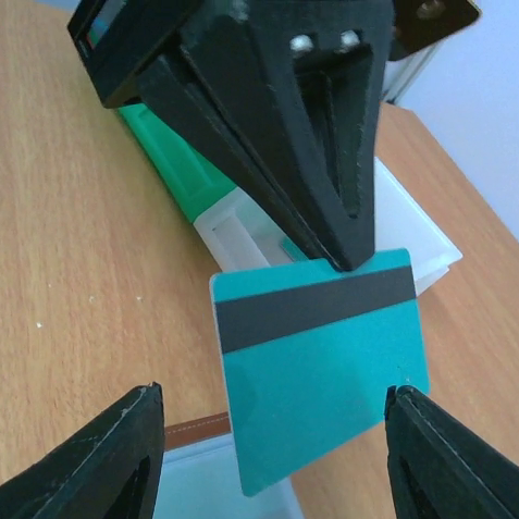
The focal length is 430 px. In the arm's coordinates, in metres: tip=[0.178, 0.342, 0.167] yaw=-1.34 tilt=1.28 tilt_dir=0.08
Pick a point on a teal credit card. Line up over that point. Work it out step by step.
Teal credit card: pixel (316, 337)
Where the gripper would land: (255, 426)
Error right in the picture ≈ 0.013 m
Error up in the picture ≈ 0.025 m
Picture right, in the arm's axes = (cos(yaw), sin(yaw)) = (cos(-1.34), sin(-1.34)) = (0.229, -0.973)
Picture up, in the arm's axes = (-sin(yaw), cos(yaw)) = (0.973, 0.229)
Move = error right · picture right + error up · picture up = 0.013 · (0.229, -0.973) + 0.025 · (0.973, 0.229) = (0.027, -0.007) m
New position = tip + move = (0.178, 0.342) + (0.027, -0.007) = (0.205, 0.335) m
Length of the move = √(0.027² + (-0.007)²) = 0.028 m
Lined up to begin with (within 0.02 m)? 0.028 ≥ 0.02, so no
